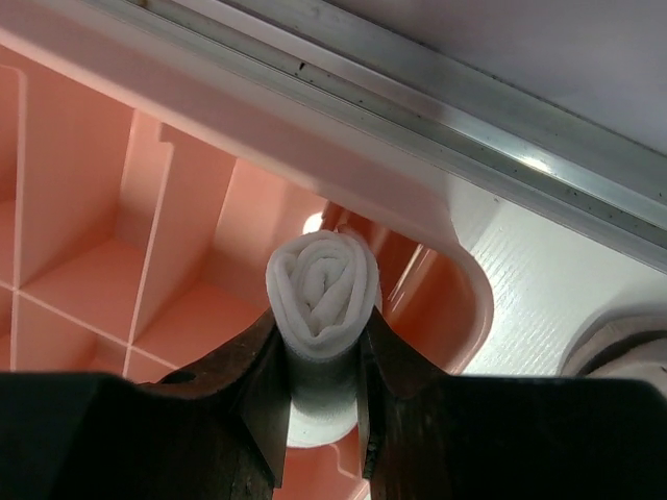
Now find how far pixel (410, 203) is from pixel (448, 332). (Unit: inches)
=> They're about 2 in apart.
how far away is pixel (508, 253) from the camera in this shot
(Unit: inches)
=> 8 in or so.
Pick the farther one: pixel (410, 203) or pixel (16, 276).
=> That's pixel (16, 276).
